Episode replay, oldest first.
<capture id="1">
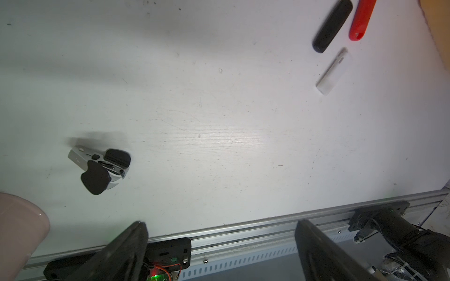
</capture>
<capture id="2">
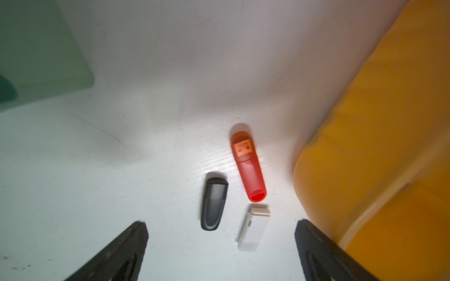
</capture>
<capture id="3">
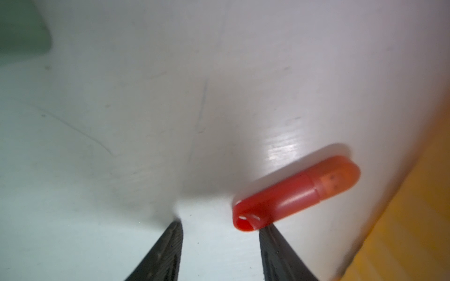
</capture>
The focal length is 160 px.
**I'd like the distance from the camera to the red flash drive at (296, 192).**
~0.075m

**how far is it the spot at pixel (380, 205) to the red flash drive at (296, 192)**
~0.057m

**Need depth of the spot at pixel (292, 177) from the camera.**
~0.078m

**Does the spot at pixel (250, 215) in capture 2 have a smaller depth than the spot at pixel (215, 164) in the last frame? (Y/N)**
N

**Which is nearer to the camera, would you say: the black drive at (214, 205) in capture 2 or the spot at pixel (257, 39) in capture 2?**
The spot at pixel (257, 39) in capture 2

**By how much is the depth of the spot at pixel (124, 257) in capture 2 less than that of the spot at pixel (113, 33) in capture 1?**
0.063m

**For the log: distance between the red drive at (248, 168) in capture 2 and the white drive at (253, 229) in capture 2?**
~0.070m

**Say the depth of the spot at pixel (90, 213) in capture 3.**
~0.089m

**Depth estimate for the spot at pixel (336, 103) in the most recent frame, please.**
~0.061m

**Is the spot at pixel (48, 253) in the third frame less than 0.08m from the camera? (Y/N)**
N

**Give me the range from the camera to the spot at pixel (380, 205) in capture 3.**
~0.089m

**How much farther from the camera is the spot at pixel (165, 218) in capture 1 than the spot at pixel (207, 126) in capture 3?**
0.176m

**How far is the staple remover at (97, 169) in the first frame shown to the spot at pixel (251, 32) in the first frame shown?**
~0.200m

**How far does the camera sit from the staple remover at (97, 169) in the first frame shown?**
~0.150m

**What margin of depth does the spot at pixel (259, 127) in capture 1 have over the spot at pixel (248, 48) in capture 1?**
~0.046m

